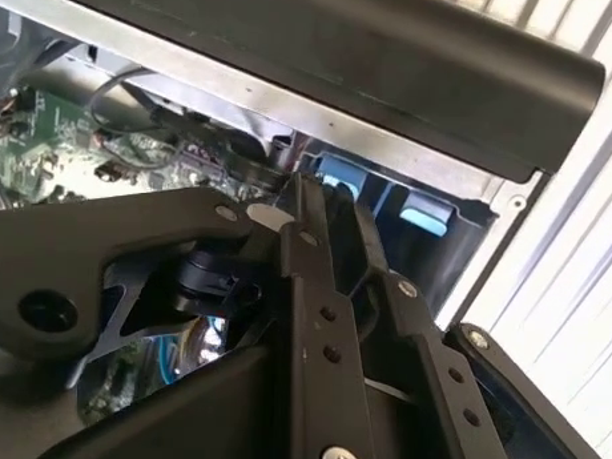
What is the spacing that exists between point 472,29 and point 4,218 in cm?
12.8

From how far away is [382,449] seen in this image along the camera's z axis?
0.081 metres

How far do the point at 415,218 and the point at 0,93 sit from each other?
174 millimetres

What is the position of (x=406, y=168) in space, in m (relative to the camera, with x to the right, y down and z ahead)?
(0.031, -0.019, 0.163)

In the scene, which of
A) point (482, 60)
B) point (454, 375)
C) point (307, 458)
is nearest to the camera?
point (307, 458)

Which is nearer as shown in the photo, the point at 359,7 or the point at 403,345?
the point at 403,345

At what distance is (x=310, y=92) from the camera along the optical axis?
0.160 meters

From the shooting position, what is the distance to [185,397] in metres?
0.074

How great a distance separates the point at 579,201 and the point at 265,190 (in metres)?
0.197

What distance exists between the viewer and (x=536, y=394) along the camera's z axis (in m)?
0.107

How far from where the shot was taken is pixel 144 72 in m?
0.243

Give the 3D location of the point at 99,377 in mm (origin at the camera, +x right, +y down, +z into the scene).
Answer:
(-182, 130, 463)

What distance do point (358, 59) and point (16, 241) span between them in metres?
0.108

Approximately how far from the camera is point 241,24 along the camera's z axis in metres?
0.156

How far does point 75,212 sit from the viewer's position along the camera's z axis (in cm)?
8.9

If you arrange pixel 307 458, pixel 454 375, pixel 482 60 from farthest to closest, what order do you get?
pixel 482 60 > pixel 454 375 > pixel 307 458

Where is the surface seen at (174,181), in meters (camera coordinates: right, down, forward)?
(-0.090, -0.033, 0.362)

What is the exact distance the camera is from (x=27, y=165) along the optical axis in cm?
38.8

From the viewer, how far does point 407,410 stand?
0.299 feet

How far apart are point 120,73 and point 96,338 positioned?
0.209 metres

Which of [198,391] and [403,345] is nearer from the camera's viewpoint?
[198,391]

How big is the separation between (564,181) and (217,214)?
273 millimetres
